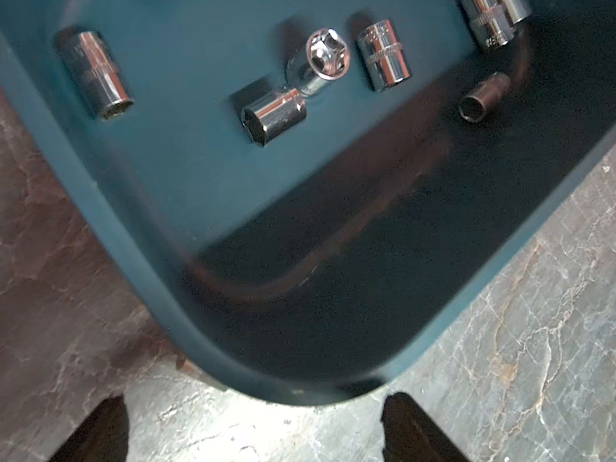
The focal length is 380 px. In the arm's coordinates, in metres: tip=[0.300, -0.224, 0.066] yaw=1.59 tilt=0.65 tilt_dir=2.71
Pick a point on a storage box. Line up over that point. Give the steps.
Storage box: at (186, 190)
Spot straight below the gripper: (209, 352)
Gap right in the image ≈ -0.010 m
Gap up in the image ≈ 0.058 m
Image right, in the arm's axes = (cos(yaw), sin(yaw)) = (cos(1.59), sin(1.59)) = (-0.019, 1.000)
Image up, in the arm's axes = (-sin(yaw), cos(yaw)) = (-1.000, -0.019)
Move = gap right * image right + gap up * image up = -0.010 * (-0.019, 1.000) + 0.058 * (-1.000, -0.019) = (-0.058, -0.011) m
Goal = tip + move = (0.300, -0.224) + (-0.058, -0.011) = (0.242, -0.235) m
Length of the move = sqrt((-0.058)^2 + (-0.011)^2) = 0.059 m
Lined up already (within 0.02 m)? 0.059 >= 0.02, so no
